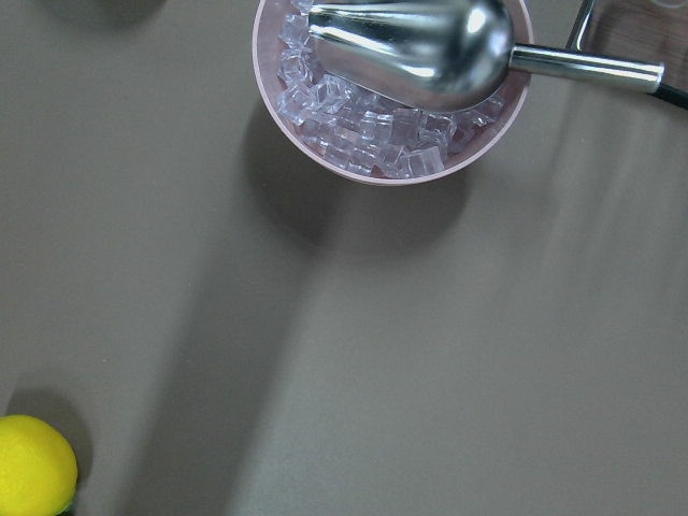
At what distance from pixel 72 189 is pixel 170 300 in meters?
0.130

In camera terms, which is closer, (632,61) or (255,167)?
(632,61)

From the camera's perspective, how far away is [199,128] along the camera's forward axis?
436 mm

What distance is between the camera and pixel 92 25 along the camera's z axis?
0.444 meters

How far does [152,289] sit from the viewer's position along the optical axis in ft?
1.388

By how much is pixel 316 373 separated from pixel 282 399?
36mm

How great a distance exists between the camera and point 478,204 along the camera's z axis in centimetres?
43.3

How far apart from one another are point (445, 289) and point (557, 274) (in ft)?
0.320

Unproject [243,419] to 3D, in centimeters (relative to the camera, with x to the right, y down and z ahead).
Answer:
(-8.5, 13.6, 41.4)

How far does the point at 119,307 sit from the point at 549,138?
1.314ft

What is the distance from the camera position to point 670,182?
43.7cm

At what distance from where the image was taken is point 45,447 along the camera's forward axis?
0.374m

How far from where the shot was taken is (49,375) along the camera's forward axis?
41.5cm

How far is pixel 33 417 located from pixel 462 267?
1.209 feet

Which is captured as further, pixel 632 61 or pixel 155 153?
pixel 155 153

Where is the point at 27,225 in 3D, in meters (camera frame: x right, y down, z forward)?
(-0.273, -0.027, 0.427)

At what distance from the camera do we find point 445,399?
417mm

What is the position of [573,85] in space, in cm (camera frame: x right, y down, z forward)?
(20.4, -15.3, 44.4)

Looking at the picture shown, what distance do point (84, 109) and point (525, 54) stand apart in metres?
0.365

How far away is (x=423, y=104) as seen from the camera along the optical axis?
354 millimetres
